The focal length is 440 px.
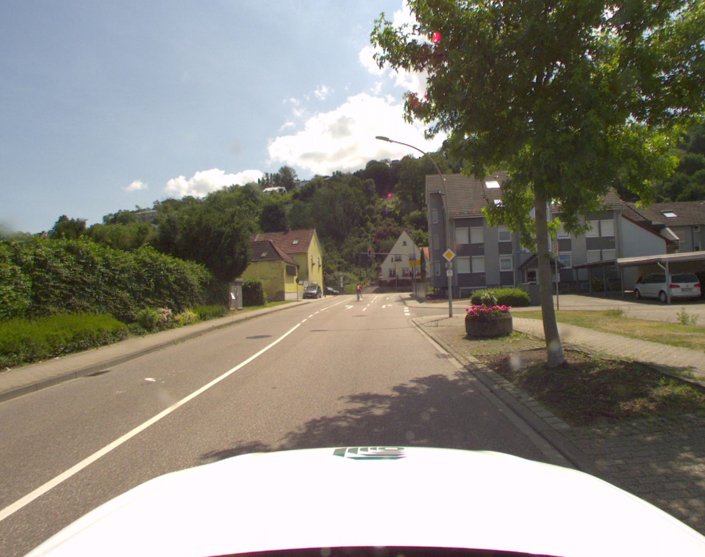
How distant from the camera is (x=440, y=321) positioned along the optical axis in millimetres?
16512

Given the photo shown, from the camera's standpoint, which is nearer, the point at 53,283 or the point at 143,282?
the point at 53,283

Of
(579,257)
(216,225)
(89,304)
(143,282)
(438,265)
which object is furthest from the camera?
(438,265)

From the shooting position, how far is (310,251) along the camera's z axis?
2375 inches

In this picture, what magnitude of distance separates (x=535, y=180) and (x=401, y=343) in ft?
18.9

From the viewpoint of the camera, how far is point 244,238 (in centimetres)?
2707

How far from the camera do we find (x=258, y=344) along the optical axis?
40.2 ft

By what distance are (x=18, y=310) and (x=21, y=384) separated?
14.4 ft

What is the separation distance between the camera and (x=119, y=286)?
51.2 ft

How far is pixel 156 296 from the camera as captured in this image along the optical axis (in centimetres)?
1807

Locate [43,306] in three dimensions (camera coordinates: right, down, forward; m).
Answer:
(-8.44, 0.76, 12.17)

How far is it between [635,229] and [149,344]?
1655 inches

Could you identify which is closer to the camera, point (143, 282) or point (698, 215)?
point (143, 282)

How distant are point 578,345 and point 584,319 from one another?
5526mm

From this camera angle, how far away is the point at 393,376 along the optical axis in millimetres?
7118

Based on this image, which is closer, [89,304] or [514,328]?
[514,328]

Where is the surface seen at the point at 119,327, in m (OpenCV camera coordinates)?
(-7.25, 1.49, 13.77)

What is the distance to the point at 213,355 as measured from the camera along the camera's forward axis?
10.6 metres

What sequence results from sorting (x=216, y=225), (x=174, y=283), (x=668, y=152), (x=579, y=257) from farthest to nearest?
1. (x=579, y=257)
2. (x=216, y=225)
3. (x=174, y=283)
4. (x=668, y=152)

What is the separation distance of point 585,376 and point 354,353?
192 inches

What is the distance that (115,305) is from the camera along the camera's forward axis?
50.9 feet

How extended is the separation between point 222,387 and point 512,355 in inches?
207

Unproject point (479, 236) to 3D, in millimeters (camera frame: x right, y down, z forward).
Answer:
(11528, -3718, 39255)
